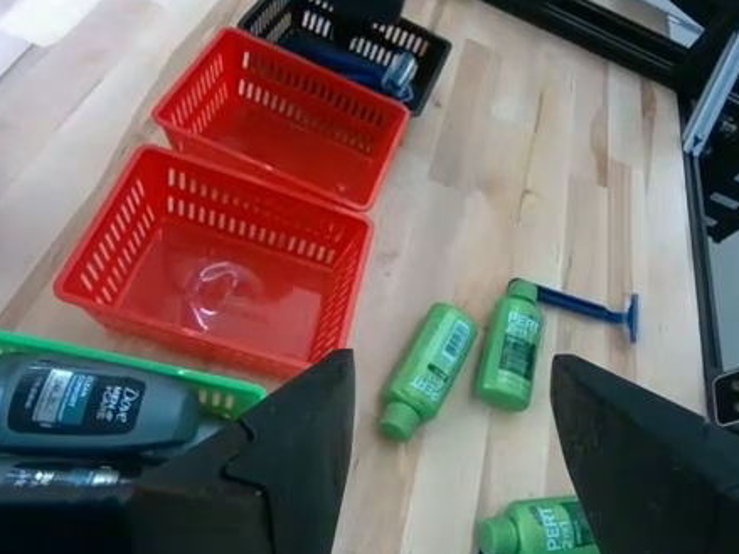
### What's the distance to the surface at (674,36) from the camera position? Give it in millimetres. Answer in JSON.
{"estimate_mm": 714}

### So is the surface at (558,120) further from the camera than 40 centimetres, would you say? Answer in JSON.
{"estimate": true}

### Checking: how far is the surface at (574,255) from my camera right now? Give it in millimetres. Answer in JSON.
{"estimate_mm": 469}

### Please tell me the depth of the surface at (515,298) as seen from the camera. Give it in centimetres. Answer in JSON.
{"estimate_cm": 40.2}

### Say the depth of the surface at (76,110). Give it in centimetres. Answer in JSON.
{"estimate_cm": 40.9}

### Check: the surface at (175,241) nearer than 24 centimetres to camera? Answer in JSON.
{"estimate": false}

